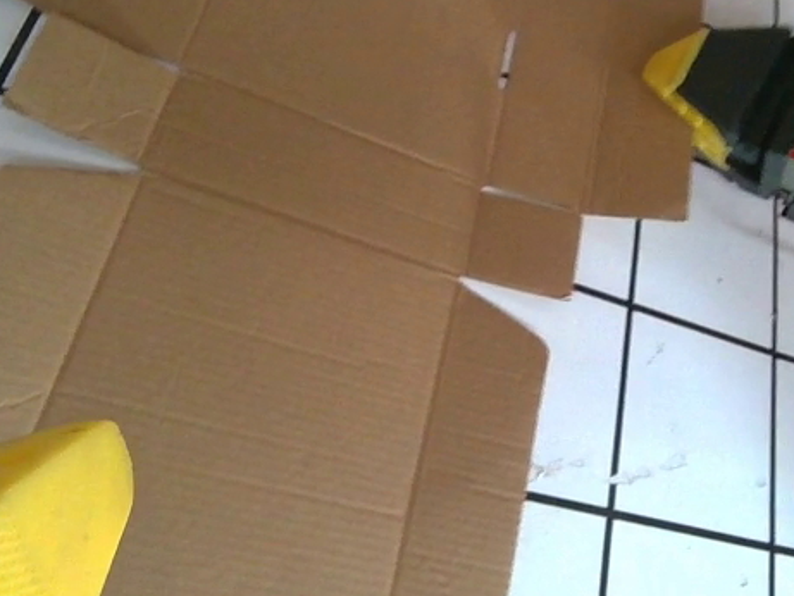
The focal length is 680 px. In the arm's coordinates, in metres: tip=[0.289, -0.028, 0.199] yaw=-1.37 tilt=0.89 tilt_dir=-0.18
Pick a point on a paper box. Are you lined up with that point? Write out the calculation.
Paper box: at (302, 185)
Where the gripper would land if lowered straight down: (245, 450)
Offset right in the picture ≈ 0.012 m
Offset up in the picture ≈ 0.110 m
Picture right, in the arm's axes = (cos(yaw), sin(yaw)) = (cos(-1.37), sin(-1.37)) = (0.199, -0.980)
Picture up, in the arm's axes = (-sin(yaw), cos(yaw)) = (0.980, 0.199)
Move = offset right · picture right + offset up · picture up = 0.012 · (0.199, -0.980) + 0.110 · (0.980, 0.199) = (0.110, 0.010) m
Goal = tip + move = (0.289, -0.028) + (0.110, 0.010) = (0.399, -0.018) m
Distance to move = √(0.110² + 0.010²) = 0.110 m
Lined up (within 0.02 m)? 0.110 ≥ 0.02, so no
